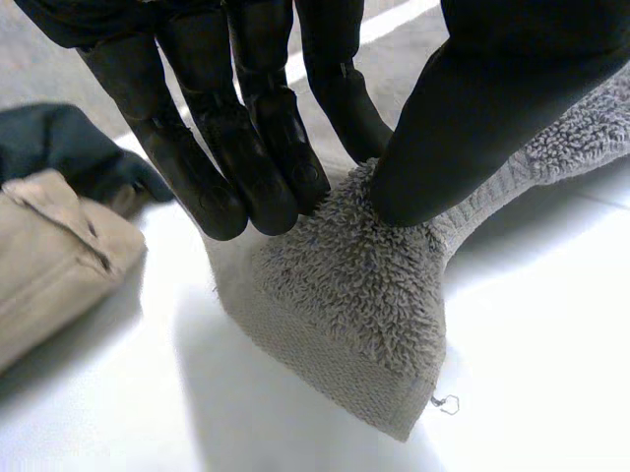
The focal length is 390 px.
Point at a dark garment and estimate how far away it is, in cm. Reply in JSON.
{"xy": [46, 135], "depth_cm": 22.1}
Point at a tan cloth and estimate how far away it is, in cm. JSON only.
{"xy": [69, 250], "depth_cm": 17.3}
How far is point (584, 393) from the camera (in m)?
0.12
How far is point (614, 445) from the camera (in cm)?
11.3
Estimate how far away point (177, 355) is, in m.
0.18
